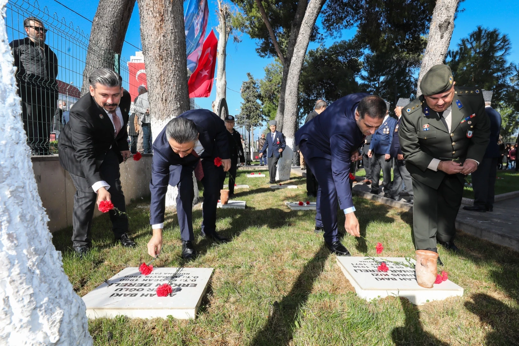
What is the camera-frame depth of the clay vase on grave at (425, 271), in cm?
256.2
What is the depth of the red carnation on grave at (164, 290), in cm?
244.7
